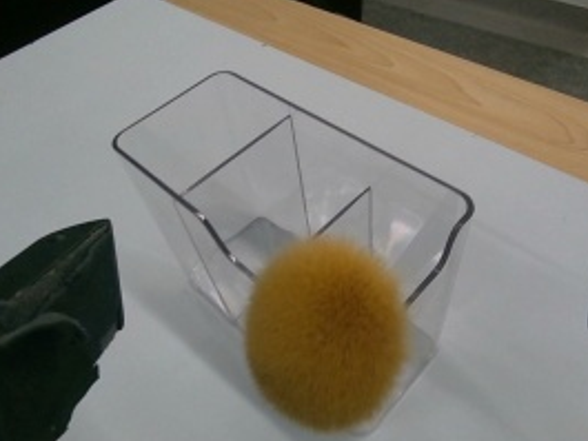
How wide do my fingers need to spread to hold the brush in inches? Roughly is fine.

Close to 1 inch.

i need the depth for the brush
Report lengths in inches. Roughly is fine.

Its depth is about 3 inches.

